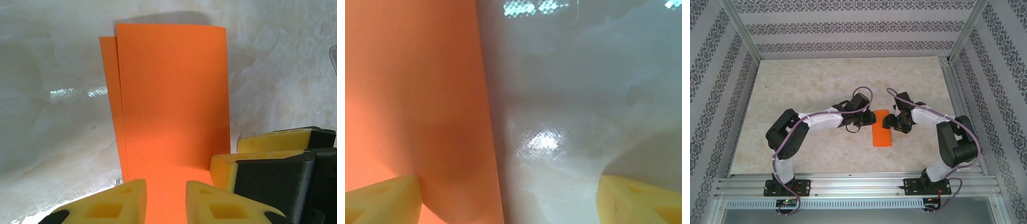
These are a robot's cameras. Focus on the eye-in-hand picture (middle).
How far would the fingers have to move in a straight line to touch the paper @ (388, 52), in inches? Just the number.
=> 2.4
